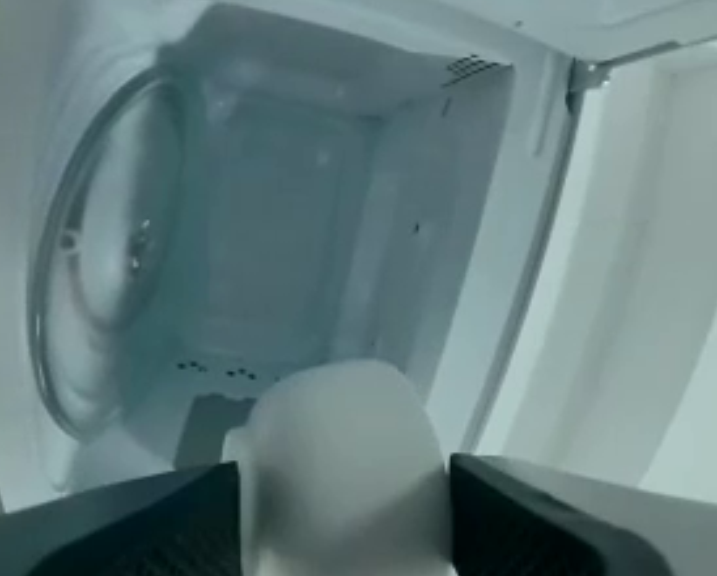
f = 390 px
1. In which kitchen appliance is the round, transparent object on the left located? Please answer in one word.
Microwave
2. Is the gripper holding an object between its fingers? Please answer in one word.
Yes
3. How far do you reckon the spot at pixel (587, 310) is from the spot seen at (344, 498)? Reply in plain English.
About 59 cm apart.
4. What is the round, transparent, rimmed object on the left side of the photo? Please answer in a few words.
A glass turntable plate
5. Checking: how far is the spot at pixel (166, 341) from the spot at pixel (629, 509)? Reply in plain English.
I'd say 40 cm.
